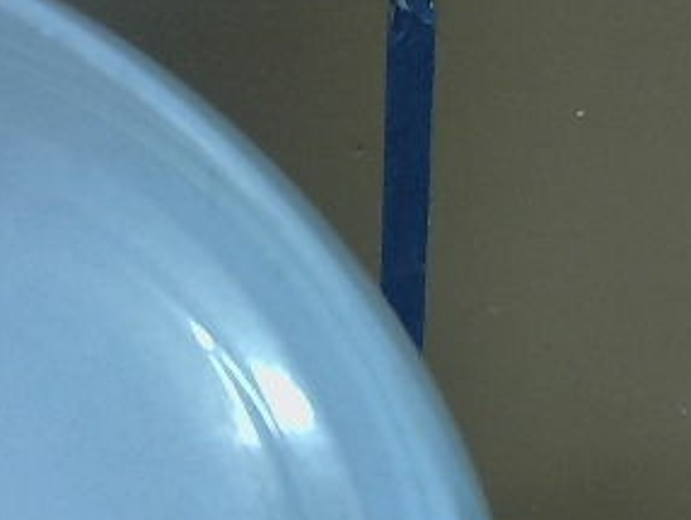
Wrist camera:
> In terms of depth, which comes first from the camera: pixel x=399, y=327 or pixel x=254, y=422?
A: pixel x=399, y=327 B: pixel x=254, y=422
B: pixel x=254, y=422
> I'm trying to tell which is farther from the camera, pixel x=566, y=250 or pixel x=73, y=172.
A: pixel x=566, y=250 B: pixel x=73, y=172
A: pixel x=566, y=250
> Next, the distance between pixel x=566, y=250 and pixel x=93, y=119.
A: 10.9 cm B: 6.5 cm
A: 10.9 cm
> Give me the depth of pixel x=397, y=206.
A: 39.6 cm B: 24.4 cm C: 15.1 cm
B: 24.4 cm
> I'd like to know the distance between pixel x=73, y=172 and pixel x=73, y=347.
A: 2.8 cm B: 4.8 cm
A: 2.8 cm
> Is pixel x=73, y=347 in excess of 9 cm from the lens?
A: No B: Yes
B: Yes
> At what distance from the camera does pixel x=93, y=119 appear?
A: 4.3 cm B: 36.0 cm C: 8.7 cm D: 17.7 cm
D: 17.7 cm
